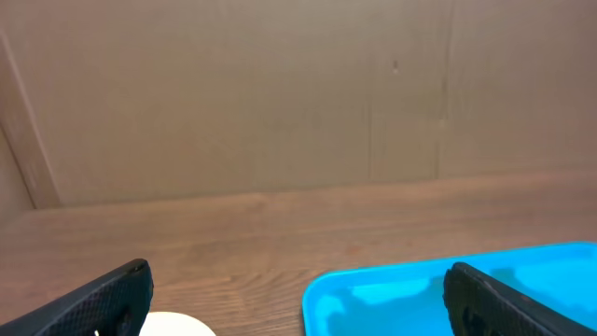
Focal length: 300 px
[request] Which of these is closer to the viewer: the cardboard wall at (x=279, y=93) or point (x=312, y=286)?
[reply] Point (x=312, y=286), by the look of it.
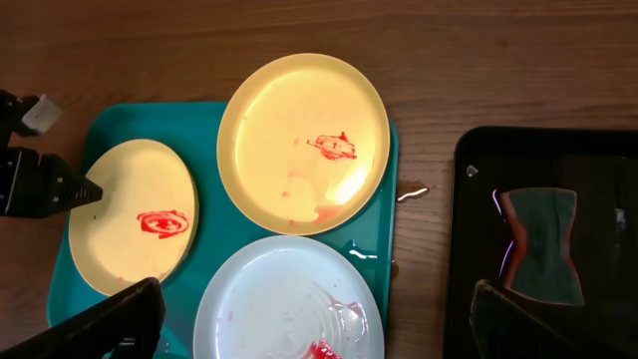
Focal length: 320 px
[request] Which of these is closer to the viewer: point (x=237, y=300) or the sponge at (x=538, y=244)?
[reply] The sponge at (x=538, y=244), by the look of it.
